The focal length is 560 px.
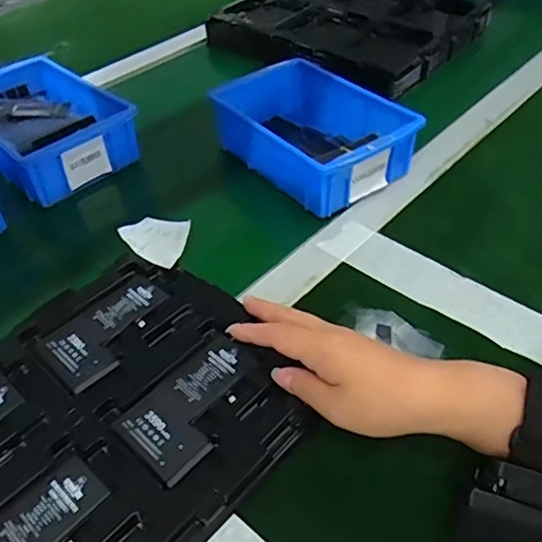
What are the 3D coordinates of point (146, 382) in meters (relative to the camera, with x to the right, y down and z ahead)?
(-0.086, 0.078, 0.391)

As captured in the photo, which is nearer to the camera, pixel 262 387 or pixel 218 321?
pixel 262 387

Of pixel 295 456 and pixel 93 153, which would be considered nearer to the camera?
pixel 295 456

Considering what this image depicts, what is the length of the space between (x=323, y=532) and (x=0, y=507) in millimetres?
191

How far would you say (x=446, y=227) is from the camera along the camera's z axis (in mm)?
546

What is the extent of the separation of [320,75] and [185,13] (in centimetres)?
76.5

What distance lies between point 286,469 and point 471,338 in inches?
7.37

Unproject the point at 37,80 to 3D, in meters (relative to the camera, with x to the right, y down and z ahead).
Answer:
(-0.284, -0.231, 0.685)

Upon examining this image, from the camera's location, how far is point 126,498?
0.330 metres

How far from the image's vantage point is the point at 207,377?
39.3 cm

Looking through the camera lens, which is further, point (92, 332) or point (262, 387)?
point (92, 332)

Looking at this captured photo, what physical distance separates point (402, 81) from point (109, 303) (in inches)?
18.86

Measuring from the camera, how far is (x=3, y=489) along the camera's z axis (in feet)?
1.112

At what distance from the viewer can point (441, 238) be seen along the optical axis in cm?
53.4

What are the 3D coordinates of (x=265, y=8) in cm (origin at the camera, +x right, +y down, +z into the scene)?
(-0.9, -40.8, 87.9)

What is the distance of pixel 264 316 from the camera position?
0.409 meters

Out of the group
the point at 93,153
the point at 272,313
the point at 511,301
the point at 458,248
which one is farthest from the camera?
the point at 93,153

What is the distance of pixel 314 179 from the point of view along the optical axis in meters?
0.510

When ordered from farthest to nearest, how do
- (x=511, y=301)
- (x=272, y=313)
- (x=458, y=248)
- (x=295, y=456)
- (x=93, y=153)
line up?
1. (x=93, y=153)
2. (x=458, y=248)
3. (x=511, y=301)
4. (x=272, y=313)
5. (x=295, y=456)

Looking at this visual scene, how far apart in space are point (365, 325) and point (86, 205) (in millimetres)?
332

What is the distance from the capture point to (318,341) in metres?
0.352

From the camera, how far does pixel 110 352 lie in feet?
1.349

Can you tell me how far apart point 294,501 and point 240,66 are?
26.36 inches
